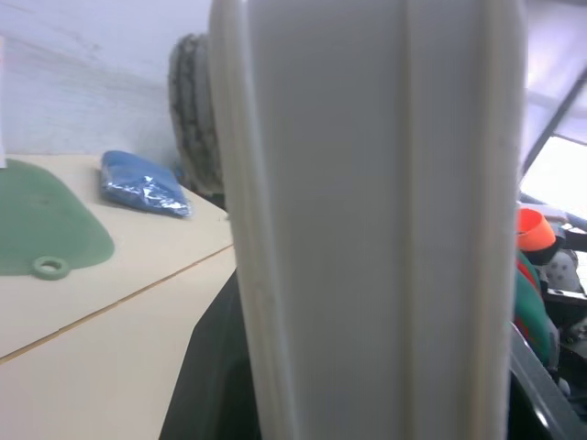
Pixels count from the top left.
Can you tell me whether the spot at (128,286) or the spot at (430,265) is closer to the camera? Answer in JSON.
=> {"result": "spot at (430,265)"}
what is distance between the spot at (106,247) and the spot at (128,286)
Give it in centimeters. Answer in JSON.
=> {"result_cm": 7.4}
Measure how far the spot at (231,324) and the spot at (185,164) are from each other. Give it in centimeters. Answer in JSON.
=> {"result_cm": 3.0}
